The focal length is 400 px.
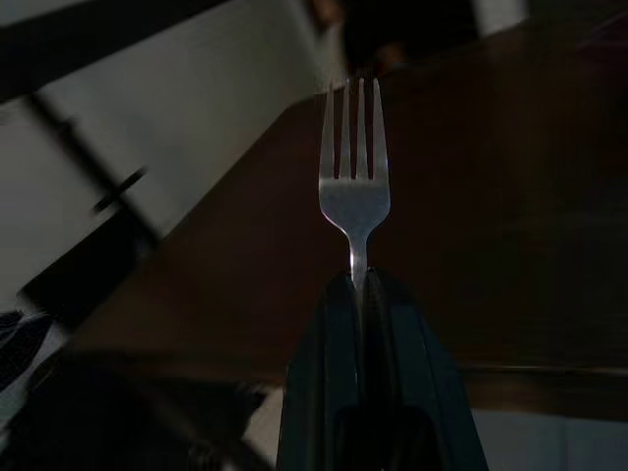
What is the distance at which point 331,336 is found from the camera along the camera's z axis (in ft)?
0.251

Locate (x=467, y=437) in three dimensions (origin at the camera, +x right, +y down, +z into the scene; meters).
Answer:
(0.025, 0.034, 0.065)

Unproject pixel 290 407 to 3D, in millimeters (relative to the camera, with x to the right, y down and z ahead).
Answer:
(-4, 31, 70)

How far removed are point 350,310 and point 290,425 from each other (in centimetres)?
2.5

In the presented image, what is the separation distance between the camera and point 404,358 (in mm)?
73

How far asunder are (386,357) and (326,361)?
0.038ft

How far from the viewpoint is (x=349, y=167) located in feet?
0.433

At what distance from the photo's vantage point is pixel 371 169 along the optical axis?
0.131 meters

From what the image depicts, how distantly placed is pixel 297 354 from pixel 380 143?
8.1 cm

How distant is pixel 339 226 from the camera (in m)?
0.122

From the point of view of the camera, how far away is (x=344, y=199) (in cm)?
12.5

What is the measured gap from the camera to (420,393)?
0.224 ft

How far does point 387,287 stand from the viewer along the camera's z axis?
0.295 feet

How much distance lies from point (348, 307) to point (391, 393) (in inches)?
0.77

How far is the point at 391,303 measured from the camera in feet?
0.275

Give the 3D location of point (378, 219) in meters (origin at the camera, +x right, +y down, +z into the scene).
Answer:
(0.020, -0.004, 0.122)
